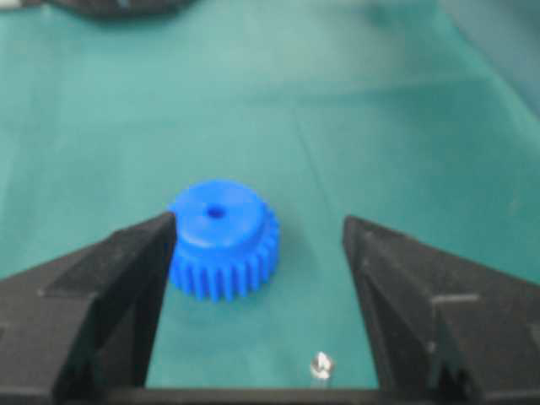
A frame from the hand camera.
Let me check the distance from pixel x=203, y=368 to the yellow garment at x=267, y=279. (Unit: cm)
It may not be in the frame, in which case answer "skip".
skip

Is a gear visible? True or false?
True.

